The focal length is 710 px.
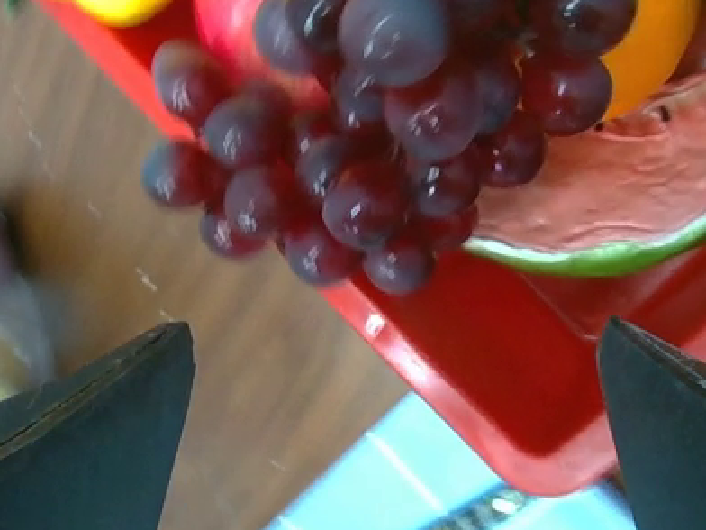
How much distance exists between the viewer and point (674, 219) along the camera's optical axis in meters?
0.199

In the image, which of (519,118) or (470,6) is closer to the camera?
(470,6)

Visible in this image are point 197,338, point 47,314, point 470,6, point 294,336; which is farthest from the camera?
point 47,314

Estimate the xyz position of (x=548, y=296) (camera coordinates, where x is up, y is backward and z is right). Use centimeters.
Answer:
(-1.2, -26.4, 7.4)

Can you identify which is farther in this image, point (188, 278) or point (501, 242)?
point (188, 278)

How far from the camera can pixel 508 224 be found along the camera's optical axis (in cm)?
22.1

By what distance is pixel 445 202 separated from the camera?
6.41 inches

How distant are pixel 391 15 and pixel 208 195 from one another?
0.295 ft

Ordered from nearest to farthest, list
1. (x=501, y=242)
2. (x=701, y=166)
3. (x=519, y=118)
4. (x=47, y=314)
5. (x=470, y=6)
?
(x=470, y=6), (x=519, y=118), (x=701, y=166), (x=501, y=242), (x=47, y=314)

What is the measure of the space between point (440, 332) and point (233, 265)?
15.6cm

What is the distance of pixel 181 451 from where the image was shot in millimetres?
409

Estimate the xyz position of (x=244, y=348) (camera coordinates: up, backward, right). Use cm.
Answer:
(-4.2, -36.2, -5.4)

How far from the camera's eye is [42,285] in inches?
17.18

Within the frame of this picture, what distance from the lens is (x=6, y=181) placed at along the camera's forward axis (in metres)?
0.428

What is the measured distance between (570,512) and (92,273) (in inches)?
11.12

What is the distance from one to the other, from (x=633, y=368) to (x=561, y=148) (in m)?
0.111

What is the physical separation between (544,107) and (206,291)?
9.80 inches

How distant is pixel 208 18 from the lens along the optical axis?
0.224m

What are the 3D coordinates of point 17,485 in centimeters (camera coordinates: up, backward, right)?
(-2.6, -8.6, -3.9)

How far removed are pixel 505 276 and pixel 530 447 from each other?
0.077 metres

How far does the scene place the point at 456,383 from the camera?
21.0 cm

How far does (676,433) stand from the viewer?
0.107m

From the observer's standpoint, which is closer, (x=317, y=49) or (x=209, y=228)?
(x=317, y=49)
